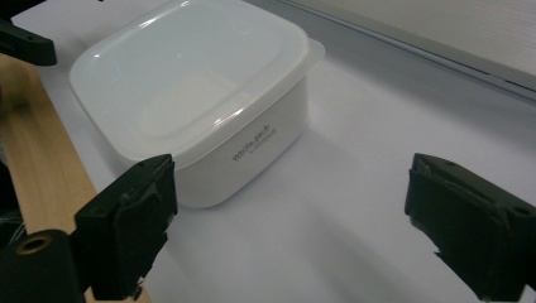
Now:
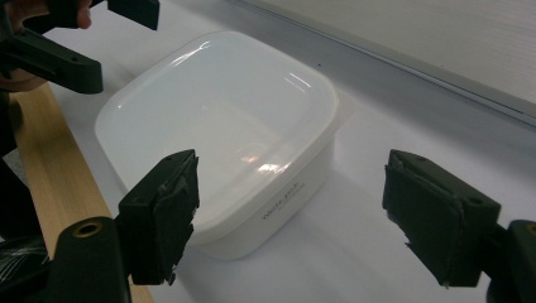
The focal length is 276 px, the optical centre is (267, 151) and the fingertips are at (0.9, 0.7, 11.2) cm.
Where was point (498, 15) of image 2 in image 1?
out of view
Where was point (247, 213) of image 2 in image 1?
[214, 142]
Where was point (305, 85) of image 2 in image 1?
[274, 31]
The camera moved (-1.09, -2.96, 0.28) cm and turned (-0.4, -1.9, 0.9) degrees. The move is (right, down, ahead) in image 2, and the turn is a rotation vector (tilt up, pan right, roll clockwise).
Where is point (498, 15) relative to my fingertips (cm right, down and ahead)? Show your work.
In image 1: out of view, so can't triangulate
Depth ≈ 21.2 cm
Right of the camera ≈ 17.9 cm
Down from the camera ≈ -10.5 cm
From the fingertips = (right, down, depth) - fingertips = (17.9, -10.5, 21.2) - (0.9, 0.7, 11.2) = (17.0, -11.2, 10.0) cm
Between the fingers? no
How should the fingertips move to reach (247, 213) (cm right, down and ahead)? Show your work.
In image 1: (214, 142)
Lens distortion: small
Corrected for the turn = (214, 142) rotated by (0.4, 1.9, -0.9) degrees = (223, 141)
Shift in y = 141 - 213 = -72 px
Pixels from centre = 141 - 151 = -10 px
Depth = (focal length × move down - pixels from centre × move ahead) / shift = (276 × (-2.96) - (-10) × 0.28) / (-72) = (-816.96 - (-2.8)) / (-72) = -814.16 / (-72) = 11.3 cm
Right of the camera = (x - centre x) × depth / focal length = (247 - 267) × 11.3 / 276 = -0.8 cm
Down from the camera = (y - centre y) × depth / focal length = (213 - 151) × 11.3 / 276 = 2.5 cm
From the fingertips = (right, down, depth) - fingertips = (-0.8, 2.5, 11.3) - (0.9, 0.7, 11.2) = (-1.7, 1.8, 0.1) cm
Between the fingers? no
